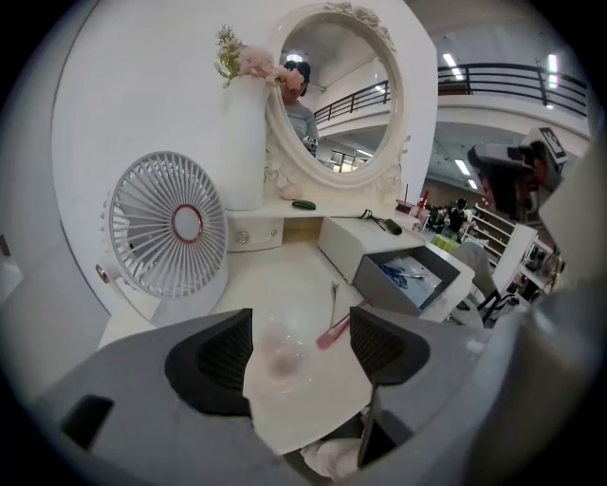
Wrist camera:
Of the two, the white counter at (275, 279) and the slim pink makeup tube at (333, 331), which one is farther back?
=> The white counter
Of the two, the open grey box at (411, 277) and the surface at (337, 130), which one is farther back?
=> The surface at (337, 130)
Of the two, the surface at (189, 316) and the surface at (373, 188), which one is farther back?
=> The surface at (373, 188)
